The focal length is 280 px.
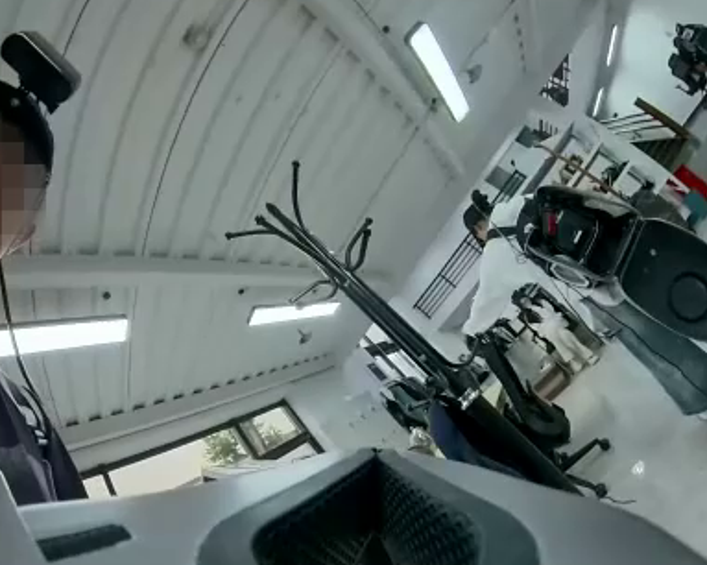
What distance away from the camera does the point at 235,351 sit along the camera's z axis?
10.723 ft

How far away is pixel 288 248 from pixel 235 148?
1153 mm

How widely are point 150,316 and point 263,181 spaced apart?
1478 millimetres

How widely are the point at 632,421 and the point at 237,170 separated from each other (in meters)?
3.176

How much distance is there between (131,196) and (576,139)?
4809 mm

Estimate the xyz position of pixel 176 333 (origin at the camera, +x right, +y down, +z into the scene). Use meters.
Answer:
(-1.712, 0.448, 2.455)

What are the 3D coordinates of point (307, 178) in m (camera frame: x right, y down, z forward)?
(-0.407, -0.914, 2.416)

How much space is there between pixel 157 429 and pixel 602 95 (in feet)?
30.601

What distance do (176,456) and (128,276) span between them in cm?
245.0

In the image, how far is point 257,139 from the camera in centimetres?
190.5

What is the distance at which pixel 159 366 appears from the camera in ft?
8.296

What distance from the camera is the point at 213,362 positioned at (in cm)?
309.9

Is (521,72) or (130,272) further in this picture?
(521,72)

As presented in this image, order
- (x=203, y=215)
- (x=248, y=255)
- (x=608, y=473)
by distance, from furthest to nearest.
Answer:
(x=248, y=255) → (x=203, y=215) → (x=608, y=473)

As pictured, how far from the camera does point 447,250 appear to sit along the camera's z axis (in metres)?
7.104

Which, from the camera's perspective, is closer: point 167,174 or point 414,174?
point 167,174

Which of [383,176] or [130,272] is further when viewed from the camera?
[383,176]

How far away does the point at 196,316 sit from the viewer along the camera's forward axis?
8.293 ft

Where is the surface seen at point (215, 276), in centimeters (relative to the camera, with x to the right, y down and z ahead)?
(-113.5, -7.0, 221.0)

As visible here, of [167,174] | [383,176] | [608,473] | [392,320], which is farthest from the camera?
[383,176]

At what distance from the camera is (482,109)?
10.610 ft

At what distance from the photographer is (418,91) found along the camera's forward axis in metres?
2.456

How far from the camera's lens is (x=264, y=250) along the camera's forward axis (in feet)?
8.593
